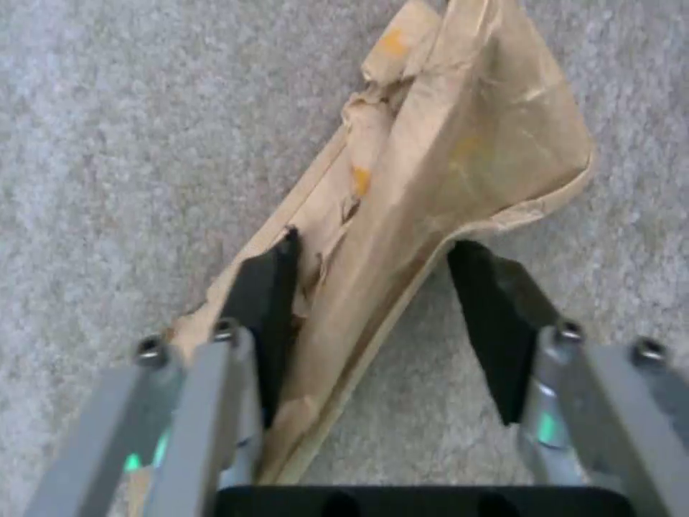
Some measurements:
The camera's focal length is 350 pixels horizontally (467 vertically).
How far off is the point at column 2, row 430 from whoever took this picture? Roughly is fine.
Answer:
0.15 meters
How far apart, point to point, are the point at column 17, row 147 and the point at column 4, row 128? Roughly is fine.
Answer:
0.01 meters
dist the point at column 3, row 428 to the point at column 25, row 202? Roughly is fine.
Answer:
0.07 meters
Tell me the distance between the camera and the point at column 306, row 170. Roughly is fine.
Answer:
0.14 meters
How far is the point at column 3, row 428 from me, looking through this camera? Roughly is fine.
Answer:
0.15 meters
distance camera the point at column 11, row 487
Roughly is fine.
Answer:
0.15 meters
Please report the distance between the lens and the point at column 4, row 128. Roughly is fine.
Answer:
0.14 meters
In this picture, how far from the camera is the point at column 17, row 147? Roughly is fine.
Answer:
0.14 meters
